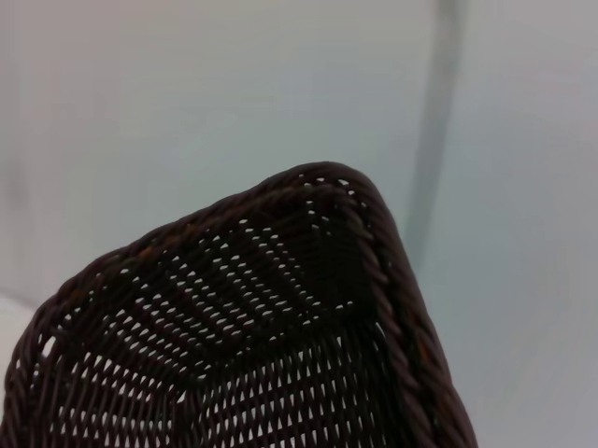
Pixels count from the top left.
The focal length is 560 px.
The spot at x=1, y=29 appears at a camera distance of 21 inches.
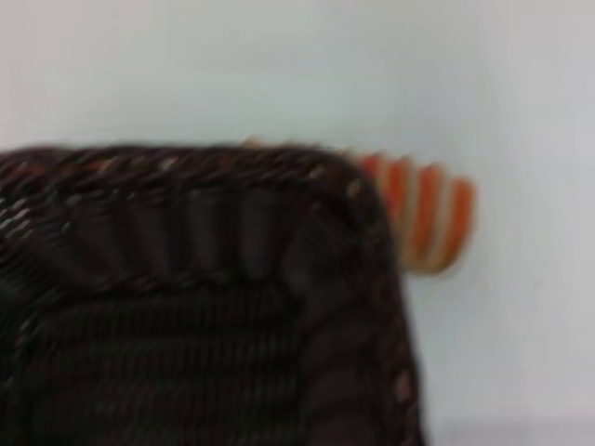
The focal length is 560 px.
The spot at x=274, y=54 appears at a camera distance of 12 inches.
